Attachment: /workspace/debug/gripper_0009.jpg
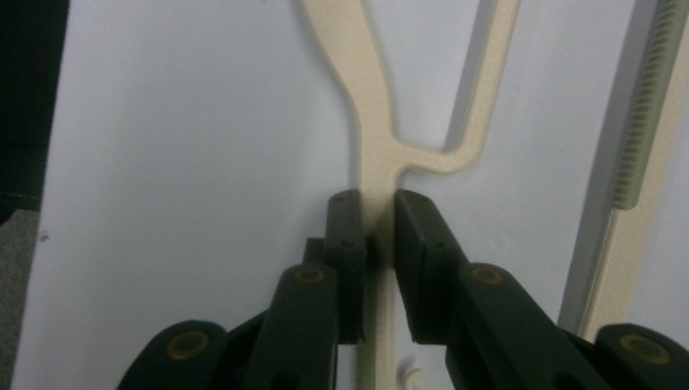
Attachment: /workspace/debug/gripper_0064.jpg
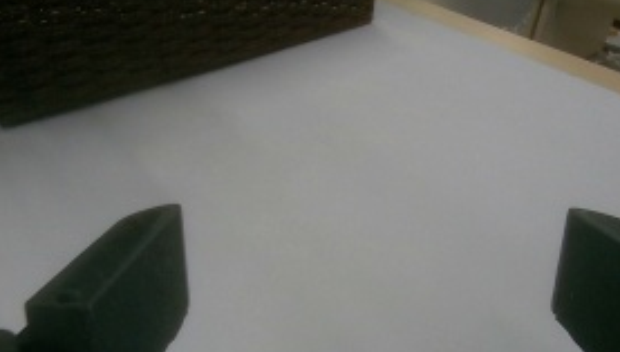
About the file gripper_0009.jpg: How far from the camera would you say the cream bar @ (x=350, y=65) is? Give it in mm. 89mm.
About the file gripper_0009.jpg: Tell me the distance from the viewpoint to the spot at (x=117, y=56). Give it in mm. 99mm.
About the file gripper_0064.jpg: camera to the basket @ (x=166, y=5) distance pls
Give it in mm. 393mm.
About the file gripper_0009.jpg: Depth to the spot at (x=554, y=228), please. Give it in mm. 96mm.
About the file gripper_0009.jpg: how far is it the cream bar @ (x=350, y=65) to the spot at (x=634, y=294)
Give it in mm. 101mm.
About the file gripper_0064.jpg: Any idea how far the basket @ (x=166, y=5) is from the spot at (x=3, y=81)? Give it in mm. 130mm.
